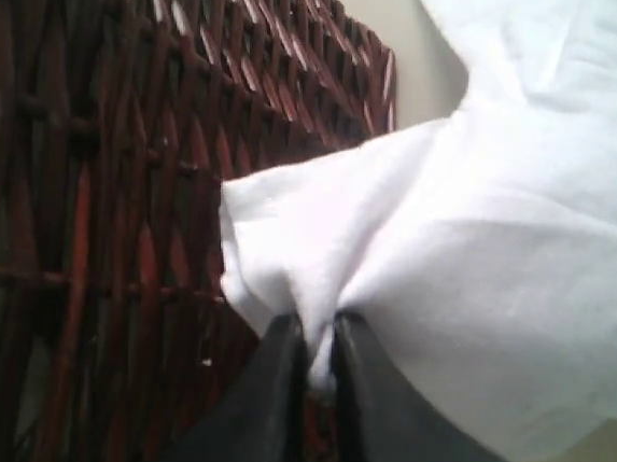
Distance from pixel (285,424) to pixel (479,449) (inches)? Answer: Approx. 1.1 inches.
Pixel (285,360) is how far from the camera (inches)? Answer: Approx. 3.7 inches.
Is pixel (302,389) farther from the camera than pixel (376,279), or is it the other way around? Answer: Pixel (376,279).
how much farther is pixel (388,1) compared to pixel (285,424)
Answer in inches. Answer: Approx. 11.1 inches.
